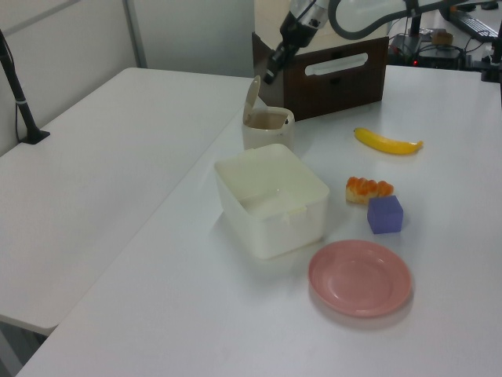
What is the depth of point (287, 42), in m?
1.04
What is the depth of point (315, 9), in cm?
97.7
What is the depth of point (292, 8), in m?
1.01
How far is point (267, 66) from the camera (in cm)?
109.7
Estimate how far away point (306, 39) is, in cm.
103.7
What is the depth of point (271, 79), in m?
1.14
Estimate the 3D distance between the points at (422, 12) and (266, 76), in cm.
39.8
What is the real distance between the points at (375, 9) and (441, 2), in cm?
11.2
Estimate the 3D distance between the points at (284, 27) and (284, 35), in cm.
1.8
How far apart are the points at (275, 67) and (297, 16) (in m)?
0.12
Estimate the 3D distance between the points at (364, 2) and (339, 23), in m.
0.06
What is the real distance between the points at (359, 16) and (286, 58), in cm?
24.9
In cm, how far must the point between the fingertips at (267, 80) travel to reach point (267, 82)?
1.5
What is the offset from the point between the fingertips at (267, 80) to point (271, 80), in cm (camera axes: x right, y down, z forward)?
0.7, 0.3, -1.3
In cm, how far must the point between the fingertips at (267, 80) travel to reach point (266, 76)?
2.1
